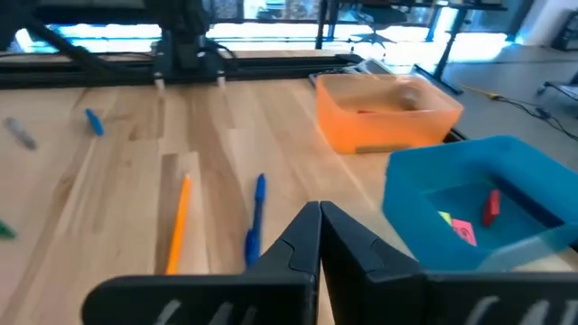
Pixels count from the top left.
The spot at pixel [441, 60] is how far from the camera? [centimeters] No need to be exact.
312

Estimate the distance between the camera and the spot at pixel [187, 108]. [centimeters] No need to be exact.
47

Can you tell how far the spot at pixel [31, 203] is from the camera? [centimeters] No need to be exact.
29

Which is more close to camera, the spot at pixel [162, 100] or the spot at pixel [267, 25]?
spot at pixel [162, 100]

Guess how far the spot at pixel [491, 67] is from the lens. [centimeters] No need to be exact.
366

What's the camera depth reading for the spot at pixel [124, 69]? [centimeters] No need to be exact.
50

Can you measure the spot at pixel [491, 67] to the spot at pixel [187, 108]? [centimeters] No need to be exact.
431

